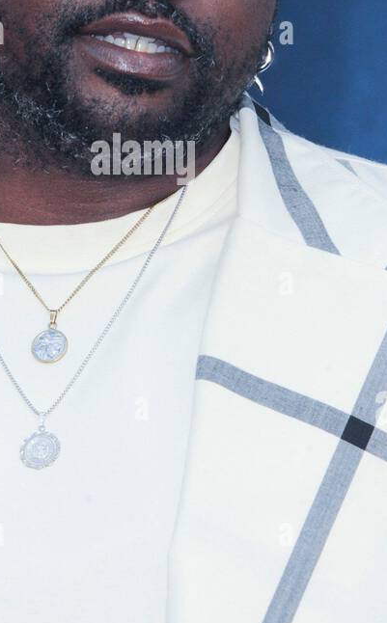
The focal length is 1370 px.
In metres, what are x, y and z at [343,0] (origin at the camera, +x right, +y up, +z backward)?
(0.40, 0.83, -3.60)

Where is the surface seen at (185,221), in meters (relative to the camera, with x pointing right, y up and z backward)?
(-0.01, 0.13, -2.04)

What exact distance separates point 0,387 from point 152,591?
1.17 feet

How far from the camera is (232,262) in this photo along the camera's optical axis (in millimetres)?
1892

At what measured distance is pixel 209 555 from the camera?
1.68 meters

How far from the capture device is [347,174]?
6.78 feet

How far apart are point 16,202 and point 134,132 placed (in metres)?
0.25

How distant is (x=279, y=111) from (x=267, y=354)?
190 cm

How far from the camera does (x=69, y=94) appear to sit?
1.91 metres

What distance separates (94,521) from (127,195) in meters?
0.53

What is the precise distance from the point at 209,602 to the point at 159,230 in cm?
60

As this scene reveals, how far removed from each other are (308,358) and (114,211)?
41cm

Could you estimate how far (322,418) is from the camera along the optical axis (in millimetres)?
1778

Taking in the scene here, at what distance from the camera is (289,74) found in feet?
11.8

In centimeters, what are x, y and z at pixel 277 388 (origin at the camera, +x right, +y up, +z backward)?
(11, -10, -179)

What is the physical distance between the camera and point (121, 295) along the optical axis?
1.96 m

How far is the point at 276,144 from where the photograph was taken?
211 centimetres

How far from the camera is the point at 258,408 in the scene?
177 centimetres
